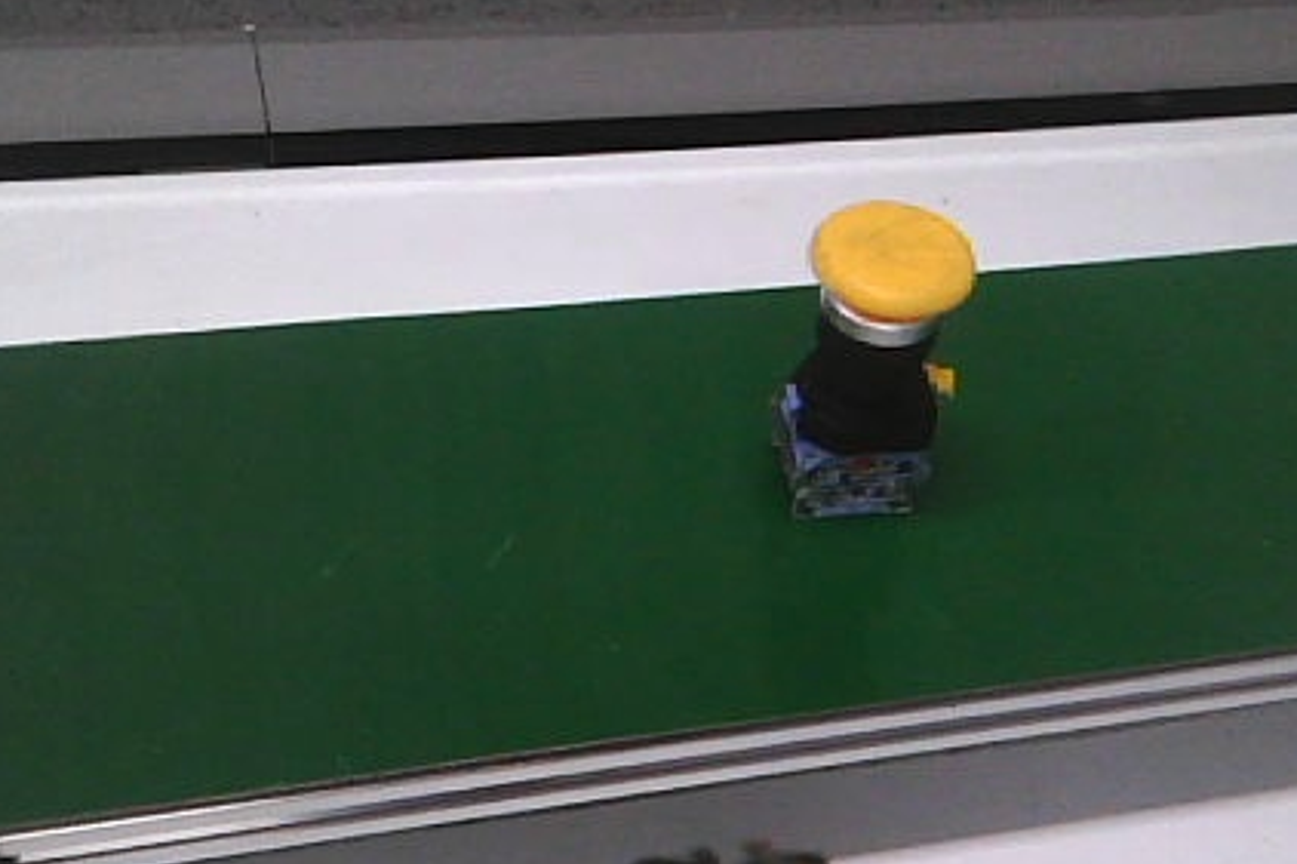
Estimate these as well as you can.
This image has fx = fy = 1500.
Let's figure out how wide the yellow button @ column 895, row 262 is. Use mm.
36 mm
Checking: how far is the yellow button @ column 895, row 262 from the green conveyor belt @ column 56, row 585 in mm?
206 mm
